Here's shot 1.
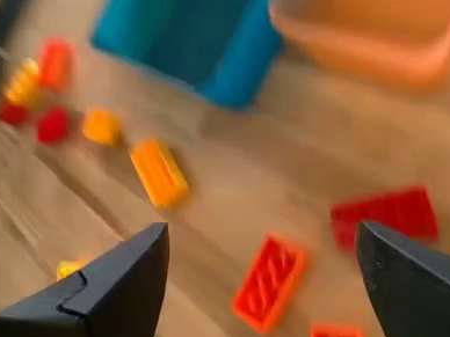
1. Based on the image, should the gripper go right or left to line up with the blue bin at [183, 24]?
Left.
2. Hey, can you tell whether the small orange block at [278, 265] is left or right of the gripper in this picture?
Right.
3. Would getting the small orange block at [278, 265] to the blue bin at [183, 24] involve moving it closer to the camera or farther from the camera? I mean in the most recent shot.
Farther.
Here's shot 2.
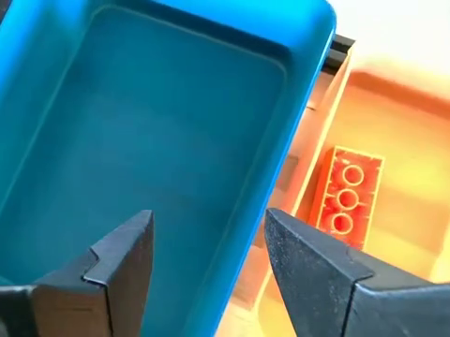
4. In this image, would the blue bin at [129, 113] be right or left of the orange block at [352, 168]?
Left.
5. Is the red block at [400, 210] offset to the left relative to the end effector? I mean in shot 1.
No.
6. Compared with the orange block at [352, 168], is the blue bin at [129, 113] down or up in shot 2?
Up.
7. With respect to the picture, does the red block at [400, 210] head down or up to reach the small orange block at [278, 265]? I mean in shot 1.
Down.
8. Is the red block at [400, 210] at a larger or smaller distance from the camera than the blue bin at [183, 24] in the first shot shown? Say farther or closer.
Closer.
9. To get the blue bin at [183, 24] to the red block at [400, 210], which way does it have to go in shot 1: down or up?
Down.
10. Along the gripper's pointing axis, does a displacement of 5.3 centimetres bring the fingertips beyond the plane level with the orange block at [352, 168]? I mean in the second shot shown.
No.
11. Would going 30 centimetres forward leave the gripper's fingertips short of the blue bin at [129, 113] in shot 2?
No.
